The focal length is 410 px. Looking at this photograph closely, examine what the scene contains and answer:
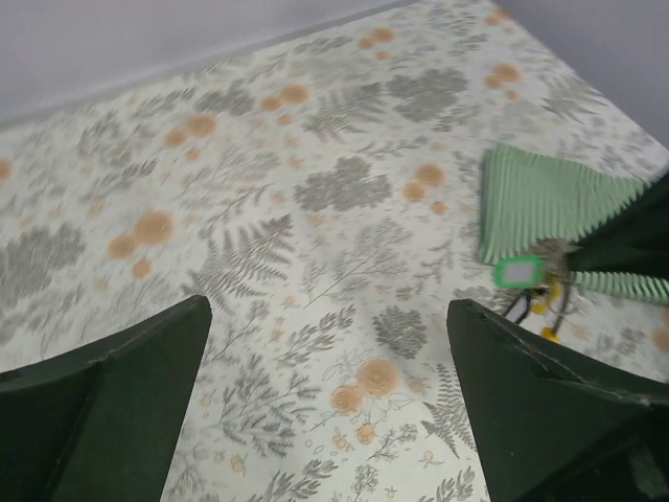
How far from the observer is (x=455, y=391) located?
1.419ft

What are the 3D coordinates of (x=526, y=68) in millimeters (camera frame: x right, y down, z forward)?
(327, -325, 695)

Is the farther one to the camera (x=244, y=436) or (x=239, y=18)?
(x=239, y=18)

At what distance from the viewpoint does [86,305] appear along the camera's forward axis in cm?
43.7

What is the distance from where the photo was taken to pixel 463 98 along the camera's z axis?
0.643 m

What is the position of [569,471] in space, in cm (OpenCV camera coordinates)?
(4.3, 4.0, 7.5)

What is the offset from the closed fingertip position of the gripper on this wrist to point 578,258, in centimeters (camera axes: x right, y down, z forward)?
(13.8, -1.7, 7.4)

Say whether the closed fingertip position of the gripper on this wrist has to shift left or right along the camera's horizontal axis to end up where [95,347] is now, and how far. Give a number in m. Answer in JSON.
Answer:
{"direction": "left", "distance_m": 0.052}

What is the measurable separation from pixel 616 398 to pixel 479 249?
18.70 inches

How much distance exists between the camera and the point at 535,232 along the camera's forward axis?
0.525m

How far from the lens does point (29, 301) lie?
432 mm

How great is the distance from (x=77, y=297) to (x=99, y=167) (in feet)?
0.589

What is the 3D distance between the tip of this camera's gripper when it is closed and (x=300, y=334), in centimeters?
30.5

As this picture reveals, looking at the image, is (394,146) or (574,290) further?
(394,146)

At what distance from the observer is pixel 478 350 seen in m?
0.122

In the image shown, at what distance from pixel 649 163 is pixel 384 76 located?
0.432 metres

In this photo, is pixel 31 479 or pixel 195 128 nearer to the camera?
pixel 31 479

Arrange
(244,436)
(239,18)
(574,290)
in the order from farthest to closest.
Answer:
(239,18), (574,290), (244,436)

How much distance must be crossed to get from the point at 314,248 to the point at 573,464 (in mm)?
430

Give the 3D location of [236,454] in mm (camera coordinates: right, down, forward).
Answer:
(-96, 189, 386)

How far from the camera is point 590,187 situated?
566 millimetres

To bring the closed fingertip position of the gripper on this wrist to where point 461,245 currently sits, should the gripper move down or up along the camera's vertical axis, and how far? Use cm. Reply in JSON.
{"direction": "up", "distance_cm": 3.3}

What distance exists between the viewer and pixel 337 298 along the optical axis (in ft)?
1.535

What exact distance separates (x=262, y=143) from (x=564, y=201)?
422 mm

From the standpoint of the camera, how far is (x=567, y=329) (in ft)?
1.567

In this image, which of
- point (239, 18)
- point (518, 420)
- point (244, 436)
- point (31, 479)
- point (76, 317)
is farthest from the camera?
point (239, 18)

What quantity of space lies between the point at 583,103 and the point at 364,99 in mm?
372
